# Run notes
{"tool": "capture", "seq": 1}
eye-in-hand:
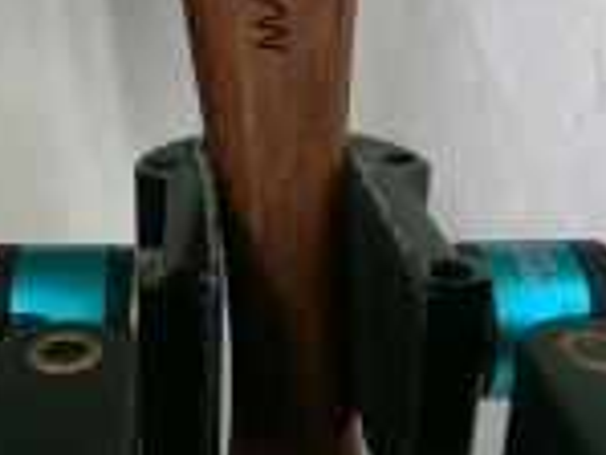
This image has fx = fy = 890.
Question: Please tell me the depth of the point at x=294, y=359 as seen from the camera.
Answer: That's 3.6 inches.

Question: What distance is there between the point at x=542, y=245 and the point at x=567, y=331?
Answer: They're about 0.5 inches apart.

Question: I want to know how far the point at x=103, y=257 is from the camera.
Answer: 3.2 inches.

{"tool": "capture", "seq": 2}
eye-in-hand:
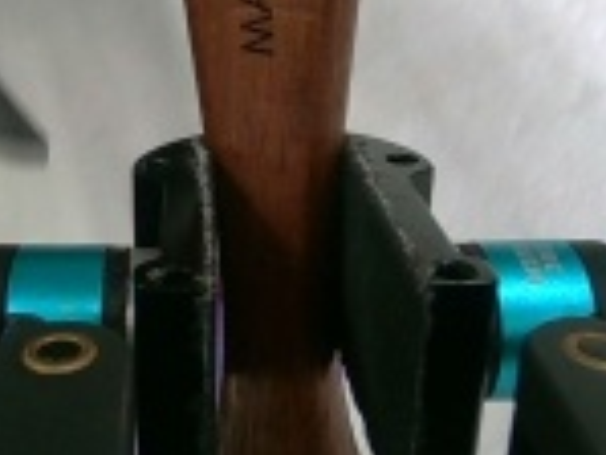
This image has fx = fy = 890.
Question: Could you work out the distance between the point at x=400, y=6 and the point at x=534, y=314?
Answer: roughly 6.6 inches

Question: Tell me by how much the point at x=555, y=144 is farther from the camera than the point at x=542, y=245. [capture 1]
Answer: The point at x=555, y=144 is 2.8 inches farther back.

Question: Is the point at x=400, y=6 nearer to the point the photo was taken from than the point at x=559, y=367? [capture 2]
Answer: No

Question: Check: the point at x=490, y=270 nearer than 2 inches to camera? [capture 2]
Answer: No

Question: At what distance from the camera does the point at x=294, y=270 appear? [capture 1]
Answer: 3.6 inches, roughly.

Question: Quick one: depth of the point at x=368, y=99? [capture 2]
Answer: 8.7 inches from the camera.

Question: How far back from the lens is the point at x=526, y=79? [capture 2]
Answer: Around 8.3 inches.

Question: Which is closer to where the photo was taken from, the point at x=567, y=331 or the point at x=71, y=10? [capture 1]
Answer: The point at x=567, y=331, I think.

